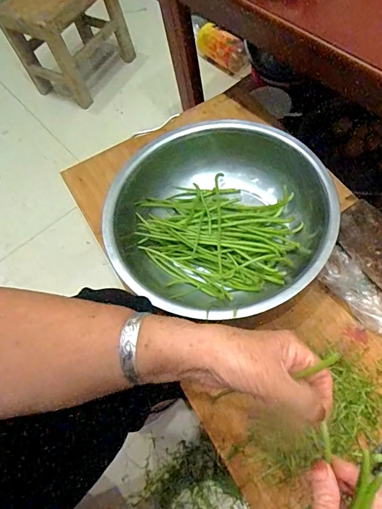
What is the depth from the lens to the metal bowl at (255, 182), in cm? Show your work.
Edge pixels: (101, 220), (340, 220)
Physical size across the view ≈ 38.5 cm
Size in pixels = 340 - 101 = 239 px
Focal length ≈ 390 px
Distance from the camera = focal length · physical size / size in pixels = 390 · 38.5 / 239 = 62.8 cm
